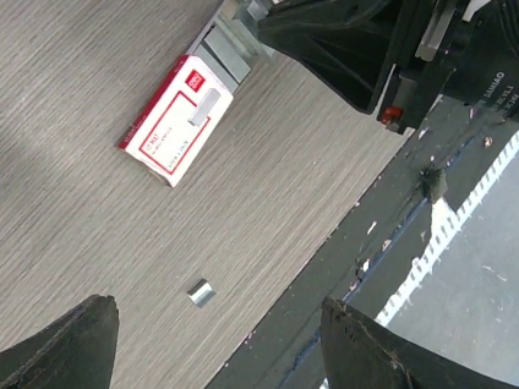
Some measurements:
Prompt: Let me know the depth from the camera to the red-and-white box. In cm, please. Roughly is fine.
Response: about 28 cm

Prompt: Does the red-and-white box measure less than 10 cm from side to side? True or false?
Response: true

